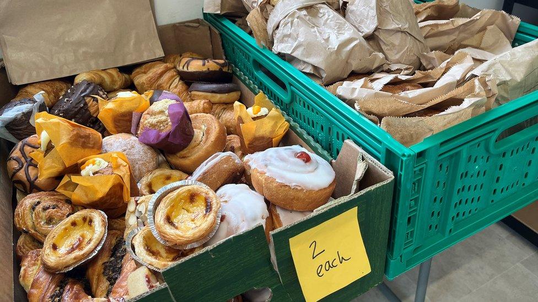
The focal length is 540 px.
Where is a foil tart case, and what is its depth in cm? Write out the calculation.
Location: (157, 202)
Edge pixels: (159, 189), (201, 245)
Apparent span = √((201 − 159)² + (245 − 189)²) = 70 px
True span ≈ 8.2 cm
Depth = focal length × true span / apparent span = 540 × 8.2 / 70 = 63.3 cm
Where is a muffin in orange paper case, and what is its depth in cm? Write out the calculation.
Location: (101, 184)
Edge pixels: (56, 188), (135, 181)
Apparent span = √((135 − 56)² + (188 − 181)²) = 79 px
True span ≈ 10.5 cm
Depth = focal length × true span / apparent span = 540 × 10.5 / 79 = 71.8 cm
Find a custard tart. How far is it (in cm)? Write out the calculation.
Location: (157, 250)
Edge pixels: (132, 242), (197, 251)
Apparent span = √((197 − 132)² + (251 − 242)²) = 66 px
True span ≈ 7.7 cm
Depth = focal length × true span / apparent span = 540 × 7.7 / 66 = 63.0 cm
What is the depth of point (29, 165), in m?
0.764
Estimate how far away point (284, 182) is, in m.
0.644
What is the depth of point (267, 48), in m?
0.866
